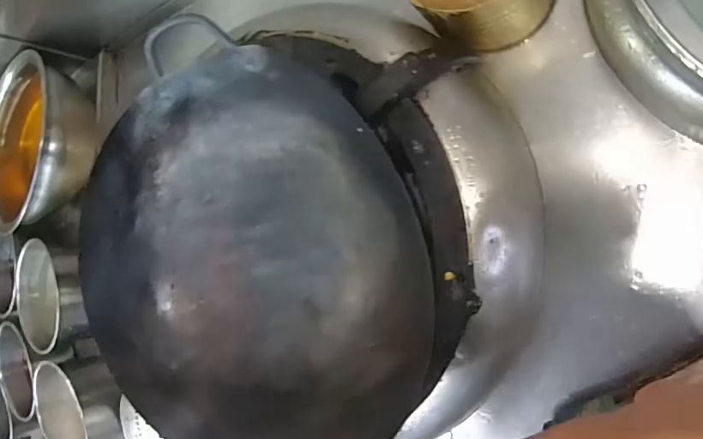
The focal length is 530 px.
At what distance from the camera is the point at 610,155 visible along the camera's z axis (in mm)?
1102

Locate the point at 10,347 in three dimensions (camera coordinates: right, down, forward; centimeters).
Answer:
(-71.4, 22.2, 88.9)

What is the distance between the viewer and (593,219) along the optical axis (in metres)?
0.53

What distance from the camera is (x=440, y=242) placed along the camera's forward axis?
1.560 ft

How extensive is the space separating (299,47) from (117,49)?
0.55 meters

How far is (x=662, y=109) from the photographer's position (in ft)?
1.50

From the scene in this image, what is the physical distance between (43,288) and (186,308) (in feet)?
1.38

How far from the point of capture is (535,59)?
569 mm

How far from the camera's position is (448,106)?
0.49 metres

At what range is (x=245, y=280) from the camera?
64.0cm

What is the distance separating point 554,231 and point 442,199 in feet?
0.52

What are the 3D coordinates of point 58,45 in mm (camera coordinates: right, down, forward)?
(-596, -345, 887)

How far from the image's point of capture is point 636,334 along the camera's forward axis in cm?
49.4

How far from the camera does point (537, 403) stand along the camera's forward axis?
0.54 metres

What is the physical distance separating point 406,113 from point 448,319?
0.20 m

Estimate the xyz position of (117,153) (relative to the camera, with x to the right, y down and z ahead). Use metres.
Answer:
(-0.285, -0.083, 0.589)
